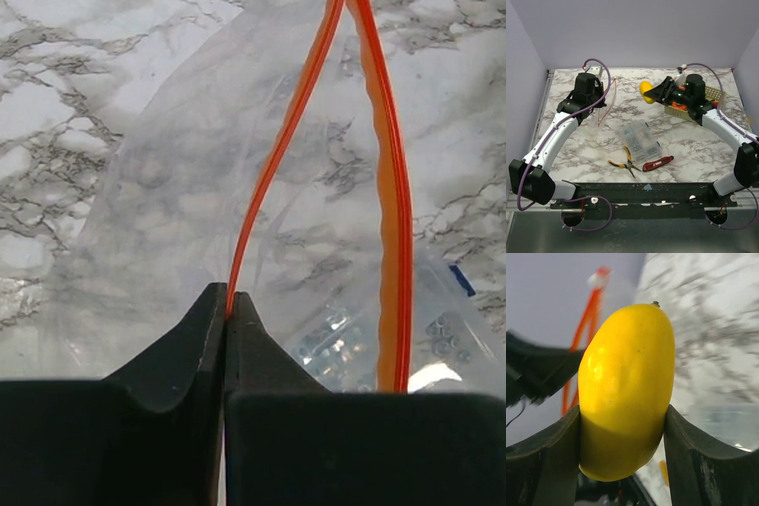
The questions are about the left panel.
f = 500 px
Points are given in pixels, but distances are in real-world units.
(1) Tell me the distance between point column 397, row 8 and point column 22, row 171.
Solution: 33.4 cm
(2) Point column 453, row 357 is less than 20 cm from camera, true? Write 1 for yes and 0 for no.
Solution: 0
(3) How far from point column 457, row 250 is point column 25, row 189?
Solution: 34.0 cm
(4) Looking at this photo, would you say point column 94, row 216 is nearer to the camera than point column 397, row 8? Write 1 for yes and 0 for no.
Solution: 1
